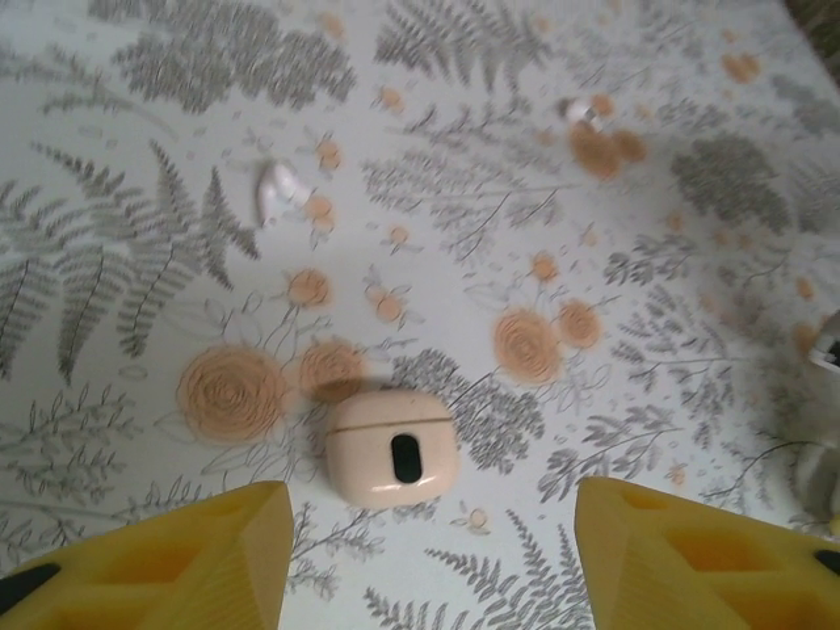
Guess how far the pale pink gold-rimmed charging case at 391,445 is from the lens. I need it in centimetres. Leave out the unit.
19.5
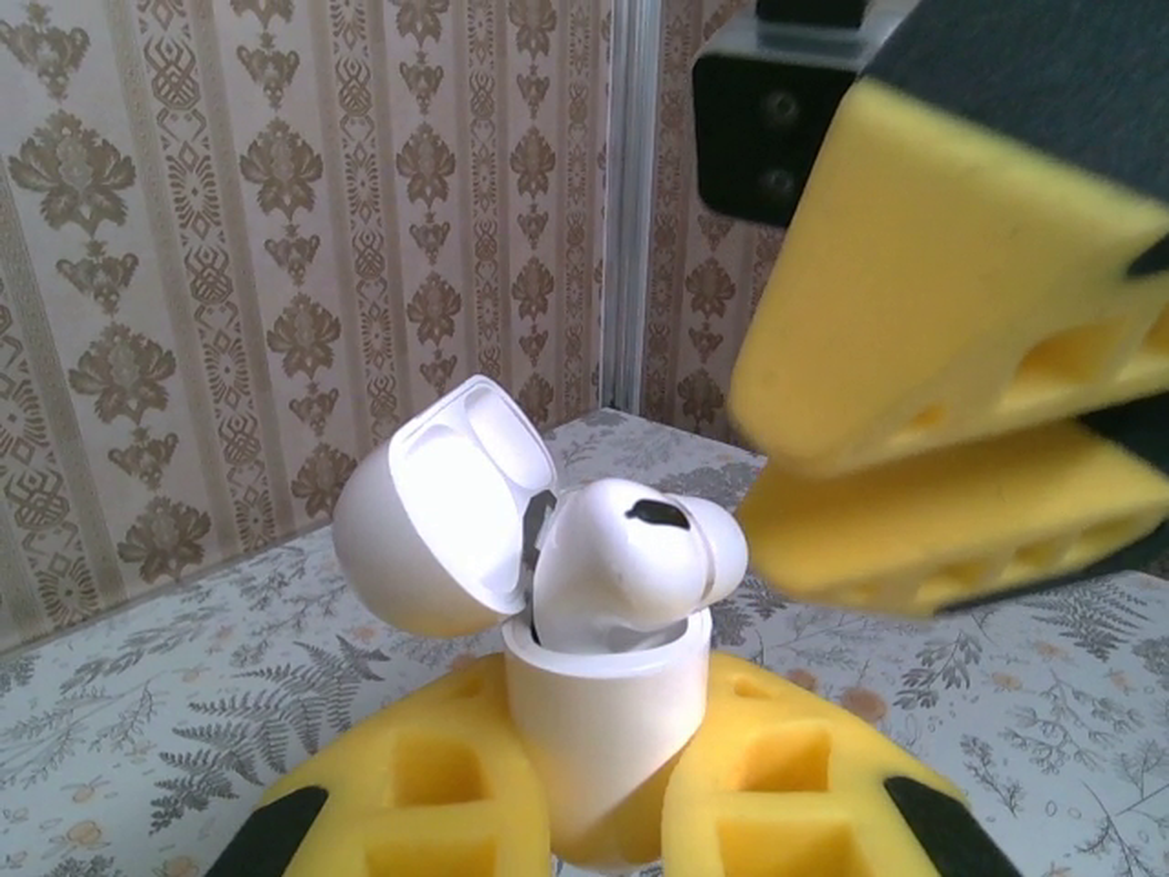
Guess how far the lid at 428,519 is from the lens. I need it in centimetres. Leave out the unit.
6.2
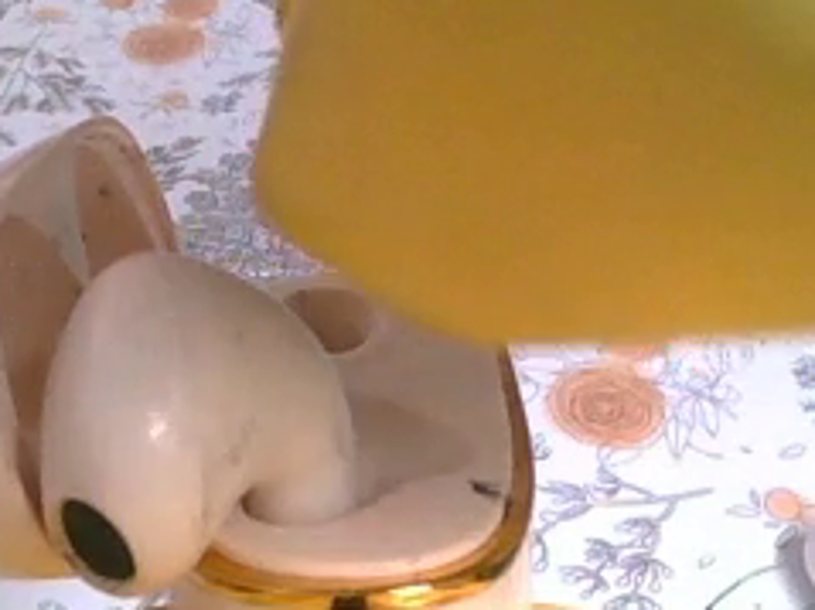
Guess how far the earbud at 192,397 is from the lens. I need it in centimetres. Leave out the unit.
6.5
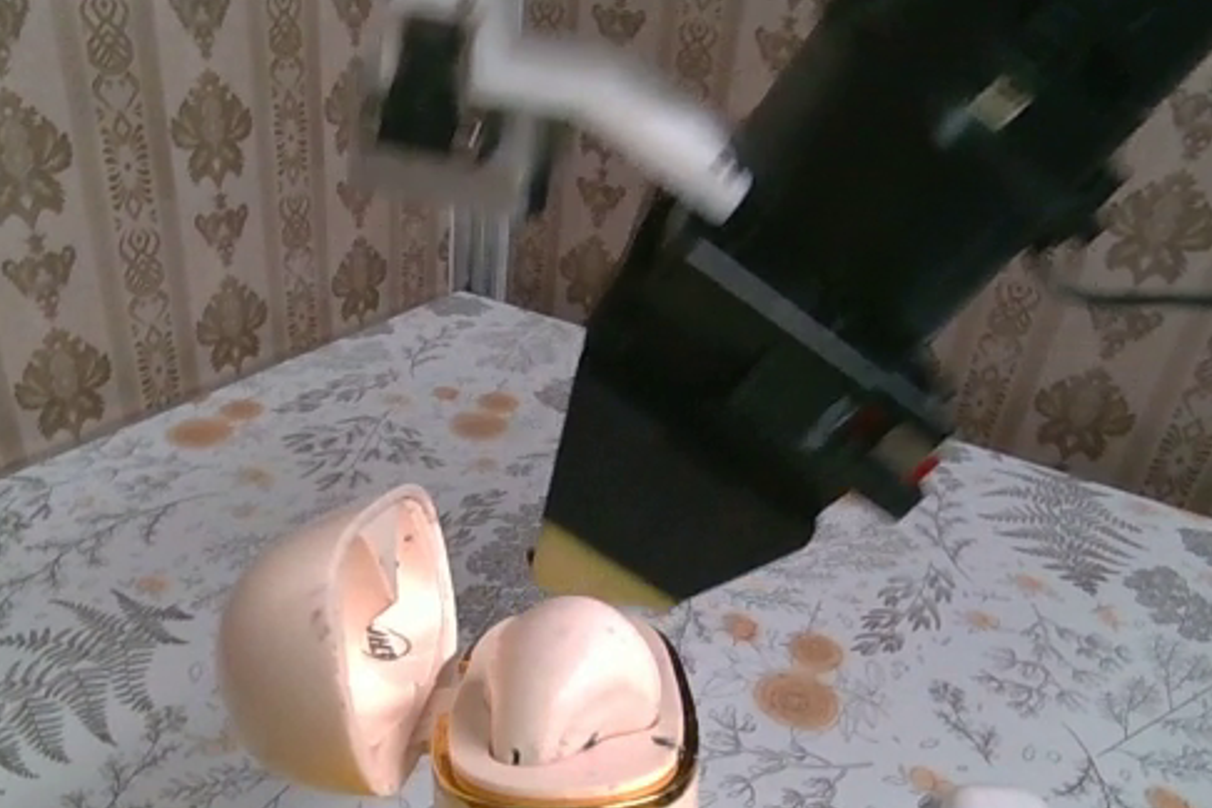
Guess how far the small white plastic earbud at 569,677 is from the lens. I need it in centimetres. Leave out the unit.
7.5
